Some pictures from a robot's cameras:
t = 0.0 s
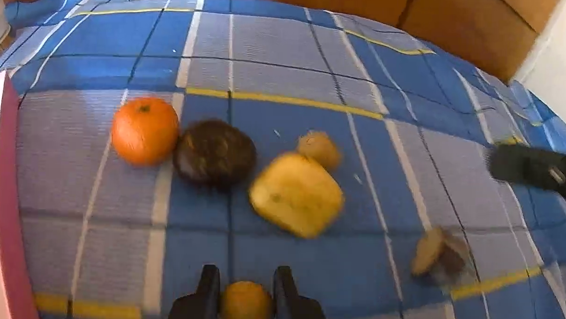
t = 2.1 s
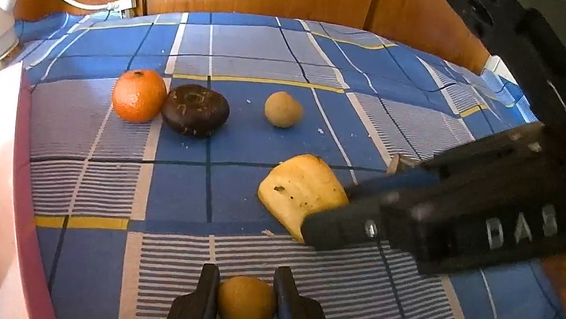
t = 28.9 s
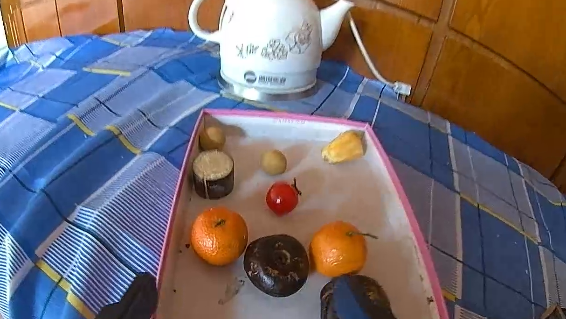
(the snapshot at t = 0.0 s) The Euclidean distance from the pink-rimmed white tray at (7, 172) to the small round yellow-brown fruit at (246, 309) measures 0.15 m.
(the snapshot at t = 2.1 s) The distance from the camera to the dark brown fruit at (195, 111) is 0.17 m.
